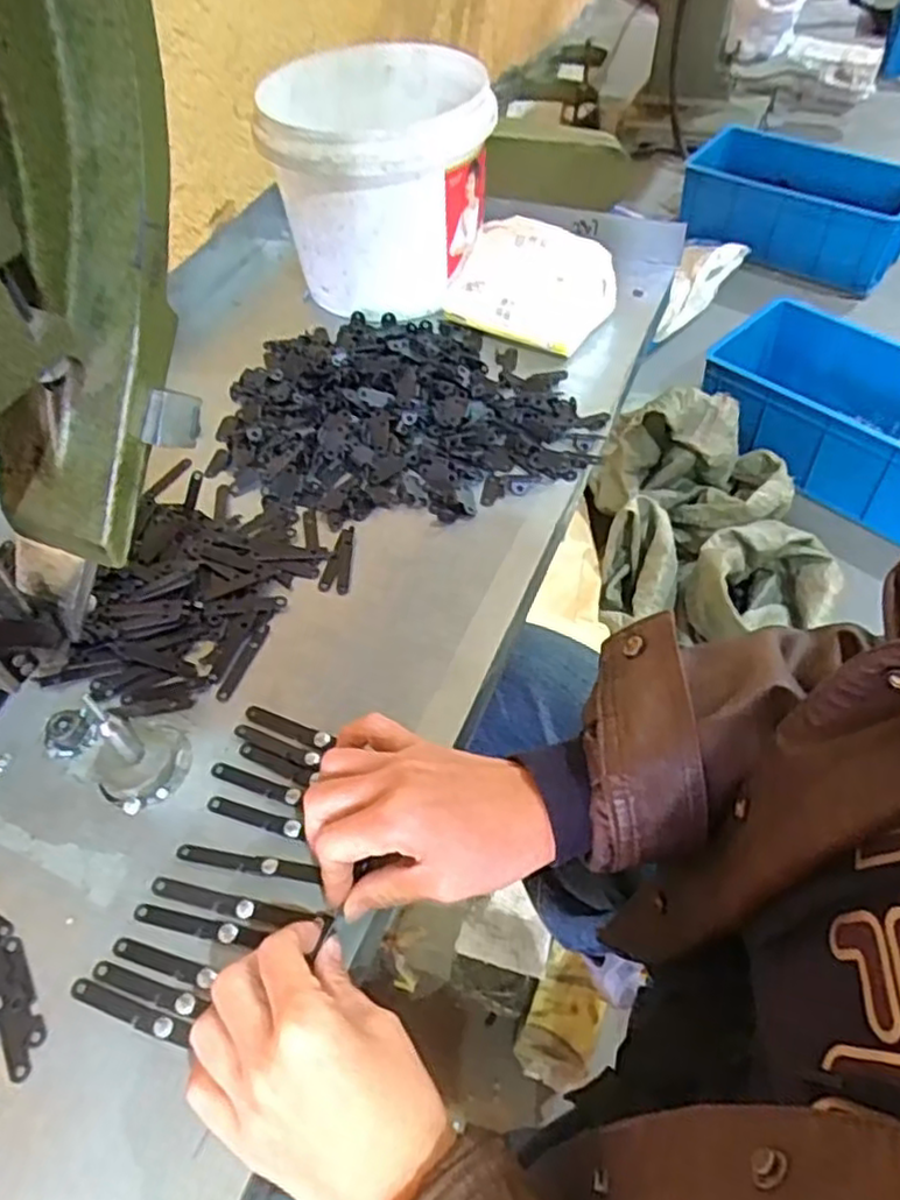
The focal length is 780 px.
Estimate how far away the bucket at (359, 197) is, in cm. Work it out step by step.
Edge pixels: (380, 42), (380, 317)
Real size ~ 23.2 cm
Apparent size = 317 - 42 = 275 px
Distance = focal length * real size / apparent size = 780 * 23.2 / 275 = 65.8 cm
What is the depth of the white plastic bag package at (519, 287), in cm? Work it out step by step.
Edge pixels: (468, 260), (612, 313)
Real size ~ 12.3 cm
Apparent size = sqrt((612 - 468)**2 + (313 - 260)**2) = 153 px
Distance = focal length * real size / apparent size = 780 * 12.3 / 153 = 62.7 cm
